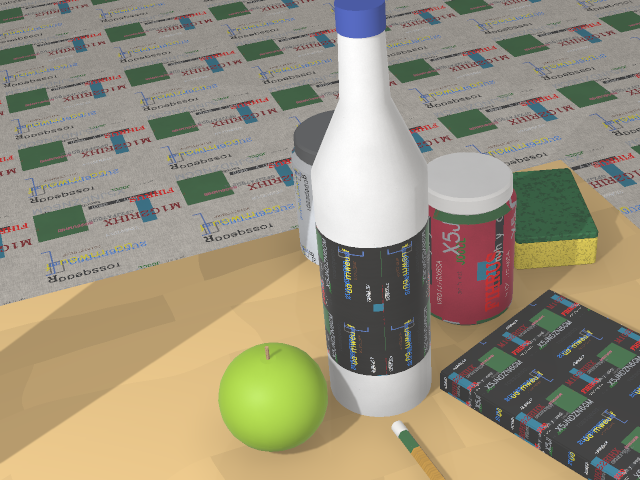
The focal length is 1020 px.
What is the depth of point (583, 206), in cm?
88.3
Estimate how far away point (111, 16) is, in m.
3.193
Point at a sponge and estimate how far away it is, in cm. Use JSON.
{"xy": [552, 221], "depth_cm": 86.8}
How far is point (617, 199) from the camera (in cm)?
214.5
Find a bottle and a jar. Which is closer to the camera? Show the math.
Bottle: at (372, 230), depth ≈ 64.8 cm
Jar: at (470, 237), depth ≈ 76.1 cm
Depths: 64.8 < 76.1
Closer to the camera: bottle
